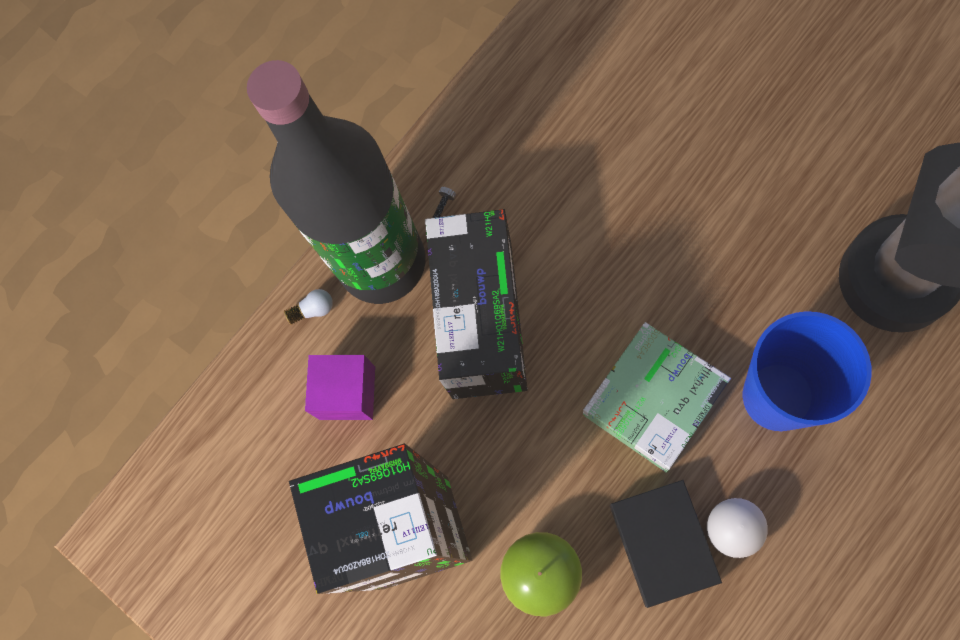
**Question:** Distance from the box located at (656,396) to the surface at (573,200)? Report lengths in cm. Round it.
**Answer:** 18

**Question:** the surface at (505,356) vs the surface at (573,200), which is further away
**Answer:** surface at (573,200)

**Question:** how far away is the surface at (751,374) from the camera in this shot
Report lengths in cm. Round it.
**Answer:** 66

**Question:** Given 50 centimeters, is the cube located at (340,387) nearer the camera than that?
**Answer:** no

**Question:** Has the cup located at (806,373) got more than 38 centimeters of space between it and the camera?
**Answer:** yes

**Question:** Quick one: depth of the box located at (656,396)? Report lengths in cm. Round it.
**Answer:** 73

**Question:** how far away is the surface at (691,549) from the camera in this shot
Report lengths in cm. Round it.
**Answer:** 70

